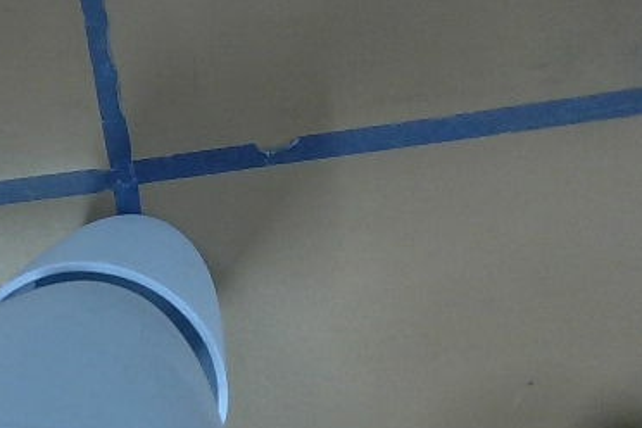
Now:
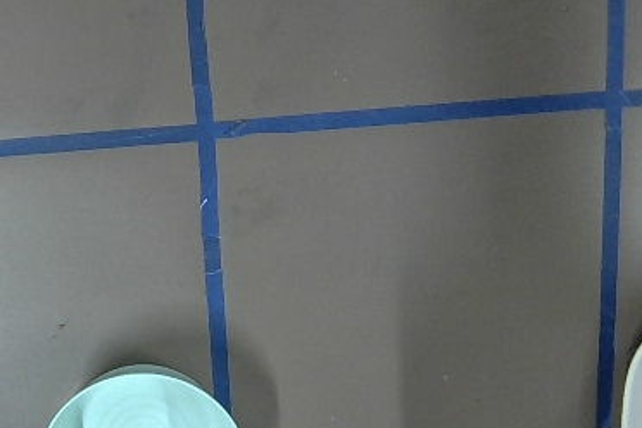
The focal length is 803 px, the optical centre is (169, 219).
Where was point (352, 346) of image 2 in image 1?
out of view
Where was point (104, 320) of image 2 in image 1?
[598, 374]
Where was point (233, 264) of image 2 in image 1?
out of view
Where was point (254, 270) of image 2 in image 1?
out of view
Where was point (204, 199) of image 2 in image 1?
out of view
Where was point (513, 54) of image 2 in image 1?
out of view
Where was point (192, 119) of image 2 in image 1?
out of view
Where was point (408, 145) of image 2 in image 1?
out of view
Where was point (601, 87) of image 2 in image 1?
out of view
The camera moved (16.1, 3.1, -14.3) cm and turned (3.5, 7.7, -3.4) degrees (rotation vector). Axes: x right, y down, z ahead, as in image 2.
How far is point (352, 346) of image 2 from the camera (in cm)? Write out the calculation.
Same point in image 1: out of view, so can't triangulate
Depth ≈ 48.4 cm
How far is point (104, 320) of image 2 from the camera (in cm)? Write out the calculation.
Same point in image 1: (598, 374)
Lens distortion: small
Without the rotation = (598, 374) rotated by (-3.5, -7.7, 3.4) degrees = (462, 436)
Disparity in x = 462 − 104 = 358 px
Pixels from centre = 462 − 169 = 293 px
Depth = (focal length × move right − pixels from centre × move ahead) / disparity = (803 × 16.1 − 293 × (-14.3)) / 358 = (12928.3 − (-4189.9)) / 358 = 17118.2 / 358 = 47.8 cm
